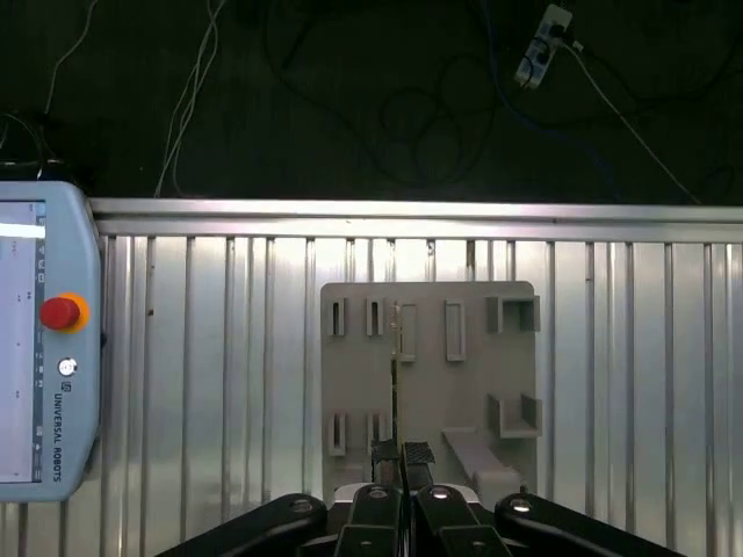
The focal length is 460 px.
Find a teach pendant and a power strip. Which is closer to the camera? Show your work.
Teach pendant: at (34, 348), depth ~ 42.2 cm
Power strip: at (539, 46), depth ~ 128.3 cm
Compare the depths: 42.2 < 128.3
Closer: teach pendant
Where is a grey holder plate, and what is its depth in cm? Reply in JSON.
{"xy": [466, 373], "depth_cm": 44.5}
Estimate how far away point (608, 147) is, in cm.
130.1
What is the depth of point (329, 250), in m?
0.46
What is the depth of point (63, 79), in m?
1.31
